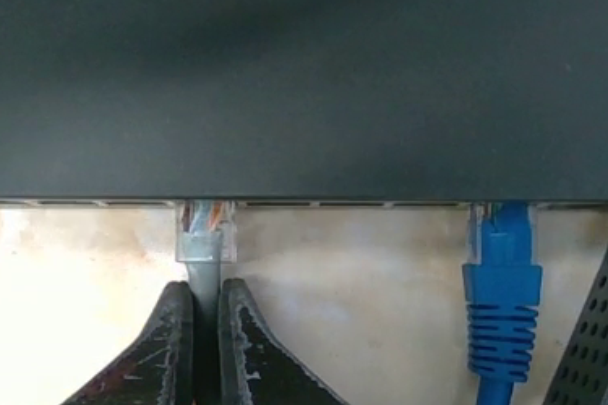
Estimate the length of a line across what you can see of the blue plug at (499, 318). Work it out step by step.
Actual size ≈ 1.3 cm
Edges: (466, 320), (538, 317)
Size in pixels = √((538 - 466)² + (320 - 317)²) = 72 px
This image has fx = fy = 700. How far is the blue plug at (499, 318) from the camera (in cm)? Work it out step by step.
Depth = focal length · actual size / size in pixels = 700 · 1.3 / 72 = 12.6 cm
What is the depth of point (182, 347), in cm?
10.4
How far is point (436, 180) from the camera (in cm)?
12.6
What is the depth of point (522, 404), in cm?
14.3
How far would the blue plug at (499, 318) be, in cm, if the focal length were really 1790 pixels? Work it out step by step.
Depth = focal length · actual size / size in pixels = 1790 · 1.3 / 72 = 32.3 cm
